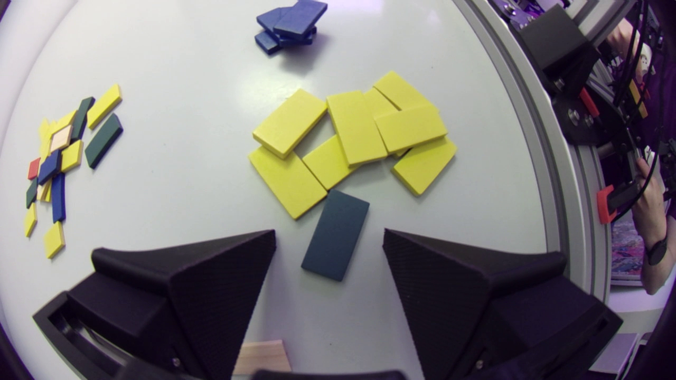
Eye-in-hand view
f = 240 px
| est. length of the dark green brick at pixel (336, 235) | 1.6in |
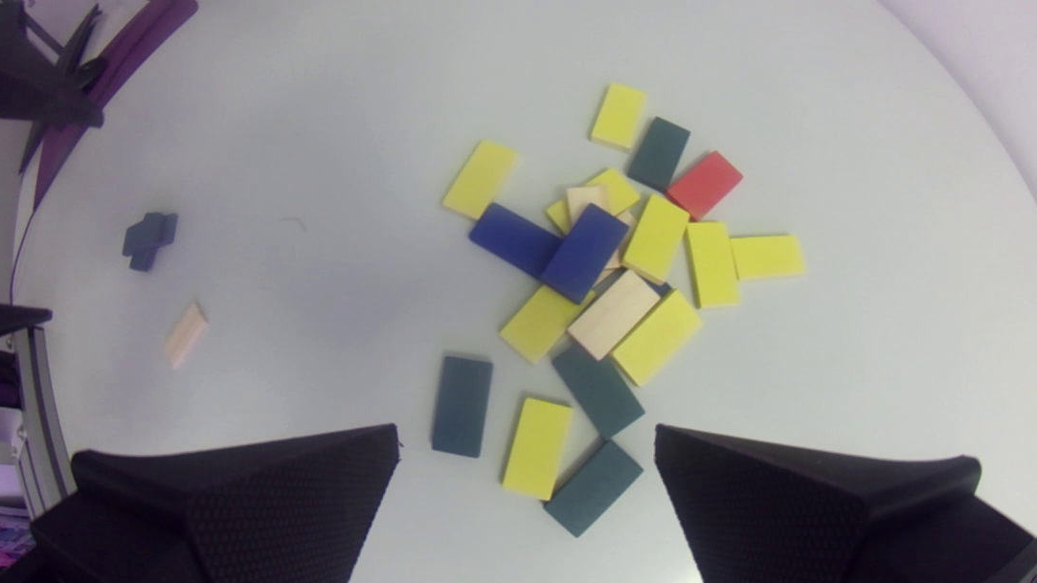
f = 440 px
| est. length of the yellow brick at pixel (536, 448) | 1.6in |
